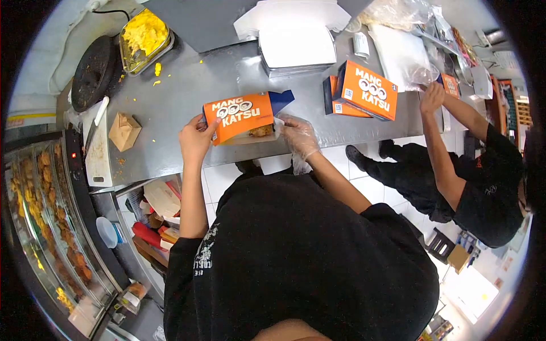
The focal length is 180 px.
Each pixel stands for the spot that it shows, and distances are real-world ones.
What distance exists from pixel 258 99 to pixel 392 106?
35.3 cm

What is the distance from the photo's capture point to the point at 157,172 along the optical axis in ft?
1.627

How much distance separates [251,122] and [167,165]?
1.122 feet

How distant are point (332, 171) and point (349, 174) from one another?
3.778 ft

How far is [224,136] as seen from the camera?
38.7cm

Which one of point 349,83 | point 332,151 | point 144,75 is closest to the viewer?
point 349,83

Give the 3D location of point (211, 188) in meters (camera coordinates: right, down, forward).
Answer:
(-0.516, 0.159, 1.448)

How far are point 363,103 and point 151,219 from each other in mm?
1503

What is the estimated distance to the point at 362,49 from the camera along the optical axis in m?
0.414

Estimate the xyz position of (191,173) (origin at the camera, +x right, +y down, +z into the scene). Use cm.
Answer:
(-16.9, 0.7, 34.3)

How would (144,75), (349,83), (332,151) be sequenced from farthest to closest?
(332,151), (144,75), (349,83)

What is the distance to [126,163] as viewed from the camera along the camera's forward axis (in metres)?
0.485

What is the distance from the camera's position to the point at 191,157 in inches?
13.46

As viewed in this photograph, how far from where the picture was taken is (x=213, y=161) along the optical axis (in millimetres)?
506

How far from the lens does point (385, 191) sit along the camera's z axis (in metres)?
1.454

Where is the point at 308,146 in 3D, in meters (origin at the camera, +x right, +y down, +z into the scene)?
(0.089, -0.056, 0.409)

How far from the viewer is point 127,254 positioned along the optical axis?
1.804ft

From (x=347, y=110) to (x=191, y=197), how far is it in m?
0.446

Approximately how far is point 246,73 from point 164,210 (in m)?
0.981

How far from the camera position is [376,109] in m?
0.364

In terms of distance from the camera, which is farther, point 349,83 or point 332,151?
point 332,151
